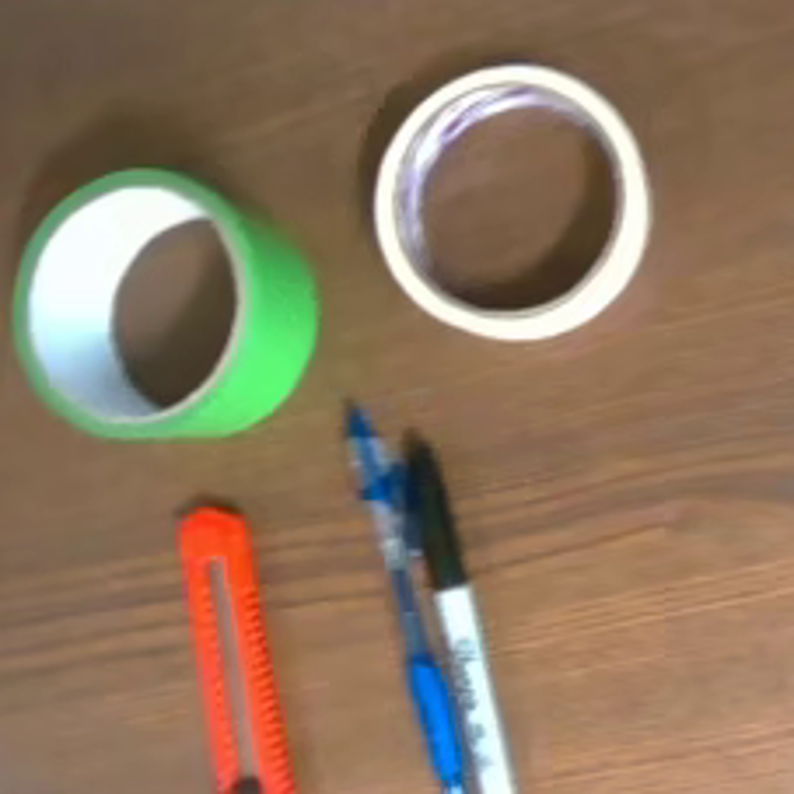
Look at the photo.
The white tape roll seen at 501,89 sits 393 millimeters from the camera.
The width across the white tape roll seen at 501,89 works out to 93 millimeters.
